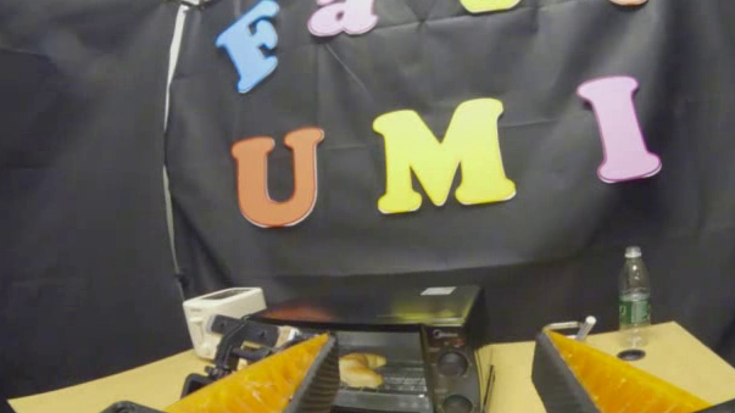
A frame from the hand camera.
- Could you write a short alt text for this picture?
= A gripper's orange-lined fingers reach toward a table of items in front of a black cloth hung with colorful letters.
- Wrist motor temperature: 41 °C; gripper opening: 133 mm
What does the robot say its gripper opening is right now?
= The gripper opening reads 133 mm.
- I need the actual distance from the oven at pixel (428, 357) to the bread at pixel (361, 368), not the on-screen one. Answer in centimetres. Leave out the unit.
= 15
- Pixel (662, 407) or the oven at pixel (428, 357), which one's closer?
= pixel (662, 407)
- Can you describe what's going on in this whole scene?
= Two gripper fingers with orange inner surfaces point toward a light tabletop holding a black toaster oven with bread inside, a white appliance and a plastic bottle. Behind it hangs a black cloth decorated with big letters in blue, pink, orange, yellow and purple.
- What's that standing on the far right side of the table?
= A clear plastic bottle
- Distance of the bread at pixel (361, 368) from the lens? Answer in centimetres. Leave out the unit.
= 56
